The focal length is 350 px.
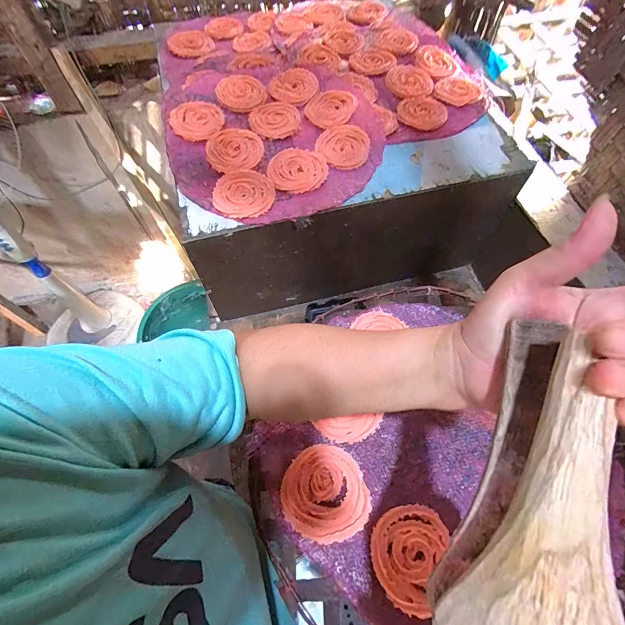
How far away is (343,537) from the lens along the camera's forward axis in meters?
0.32

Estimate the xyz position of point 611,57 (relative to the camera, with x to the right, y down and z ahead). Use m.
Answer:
(0.488, -0.415, 0.583)

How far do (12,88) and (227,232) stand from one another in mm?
998

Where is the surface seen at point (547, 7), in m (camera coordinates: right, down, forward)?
(0.650, -0.844, 0.988)

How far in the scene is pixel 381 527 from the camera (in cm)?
32.5

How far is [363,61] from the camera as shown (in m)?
0.63

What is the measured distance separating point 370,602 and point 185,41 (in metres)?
0.91

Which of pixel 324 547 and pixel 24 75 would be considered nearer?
pixel 324 547

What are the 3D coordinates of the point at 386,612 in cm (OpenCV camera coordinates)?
(6.3, 25.7, 29.3)

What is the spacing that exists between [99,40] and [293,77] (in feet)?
2.09

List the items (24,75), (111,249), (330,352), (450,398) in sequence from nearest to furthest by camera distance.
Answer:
(450,398) < (330,352) < (24,75) < (111,249)

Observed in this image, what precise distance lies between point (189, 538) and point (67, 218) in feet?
4.36

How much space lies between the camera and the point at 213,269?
0.53m

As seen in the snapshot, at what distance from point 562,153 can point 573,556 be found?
0.86 metres

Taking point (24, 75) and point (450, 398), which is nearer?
point (450, 398)

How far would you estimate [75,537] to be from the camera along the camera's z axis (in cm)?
17.3

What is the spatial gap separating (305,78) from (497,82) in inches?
22.69

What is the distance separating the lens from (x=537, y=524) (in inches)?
5.60

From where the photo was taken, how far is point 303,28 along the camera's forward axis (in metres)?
0.69

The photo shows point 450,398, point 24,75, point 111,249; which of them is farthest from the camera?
point 111,249

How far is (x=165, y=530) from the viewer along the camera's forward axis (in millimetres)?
224

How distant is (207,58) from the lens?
66.0cm

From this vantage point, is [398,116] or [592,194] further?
[592,194]
